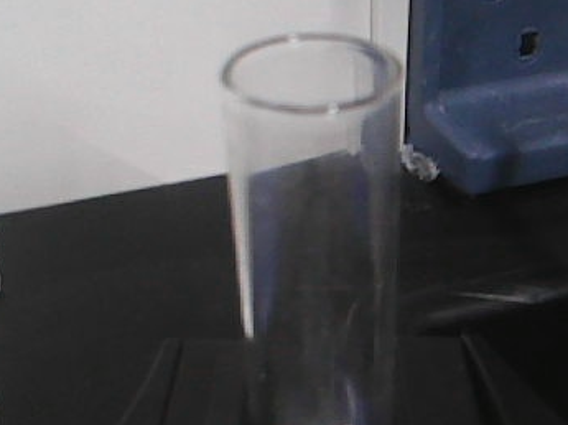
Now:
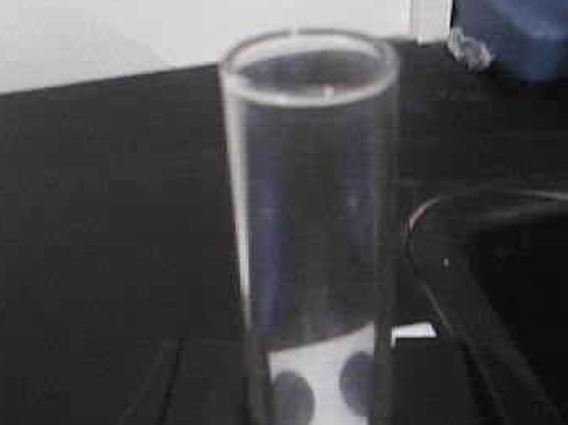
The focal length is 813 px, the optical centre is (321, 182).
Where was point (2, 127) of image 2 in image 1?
[14, 244]
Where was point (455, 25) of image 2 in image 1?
[407, 141]
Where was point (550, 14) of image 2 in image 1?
[484, 135]
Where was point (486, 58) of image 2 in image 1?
[433, 171]
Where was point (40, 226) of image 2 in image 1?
[50, 335]
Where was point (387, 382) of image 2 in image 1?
on the gripper
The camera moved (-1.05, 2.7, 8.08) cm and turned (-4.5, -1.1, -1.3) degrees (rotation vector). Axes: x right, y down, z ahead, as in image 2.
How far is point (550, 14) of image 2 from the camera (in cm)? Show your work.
Same point in image 1: (484, 135)
Lens distortion: small
Without the rotation = (484, 135) rotated by (4.5, 1.1, 1.3) degrees = (503, 74)
Shift in y = 74 - 14 = 60 px
Pixels from centre = 74 - 182 = -108 px
Depth = (focal length * move down - pixels from centre * move ahead) / shift = (813 * 2.7 - (-108) * 8.08) / 60 = (2195.1 - (-872.64)) / 60 = 3067.74 / 60 = 51.1 cm
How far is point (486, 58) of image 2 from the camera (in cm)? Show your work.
Same point in image 1: (433, 171)
Lens distortion: small
Without the rotation = (433, 171) rotated by (4.5, 1.1, 1.3) degrees = (450, 110)
Shift in y = 110 - 58 = 52 px
Pixels from centre = 110 - 182 = -72 px
Depth = (focal length * move down - pixels from centre * move ahead) / shift = (813 * 2.7 - (-72) * 8.08) / 52 = (2195.1 - (-581.76)) / 52 = 2776.86 / 52 = 53.4 cm
